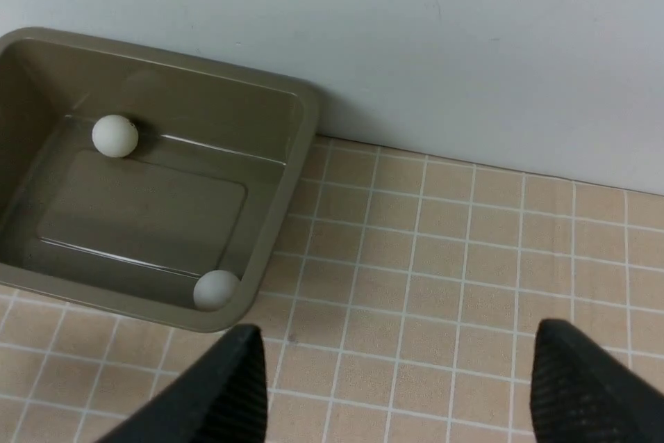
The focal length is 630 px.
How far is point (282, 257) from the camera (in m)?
0.567
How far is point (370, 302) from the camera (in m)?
0.547
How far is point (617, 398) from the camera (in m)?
0.086
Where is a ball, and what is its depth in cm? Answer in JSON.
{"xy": [114, 132], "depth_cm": 58.5}
